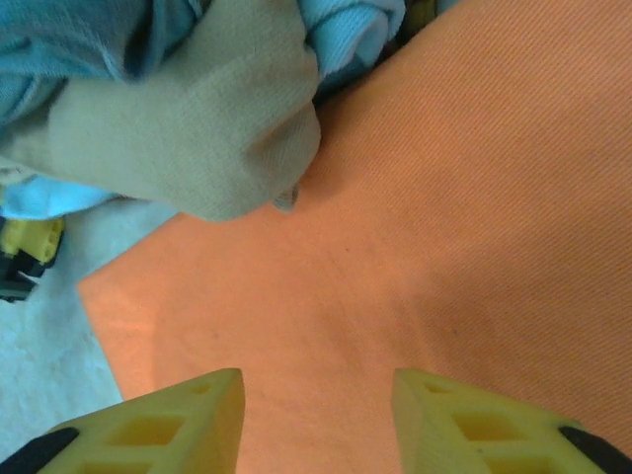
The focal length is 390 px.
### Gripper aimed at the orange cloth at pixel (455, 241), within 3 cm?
no

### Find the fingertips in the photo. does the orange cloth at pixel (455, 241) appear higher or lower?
higher

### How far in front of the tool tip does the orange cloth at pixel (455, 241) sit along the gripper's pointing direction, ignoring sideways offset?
5.5 cm

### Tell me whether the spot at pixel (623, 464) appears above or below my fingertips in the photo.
below

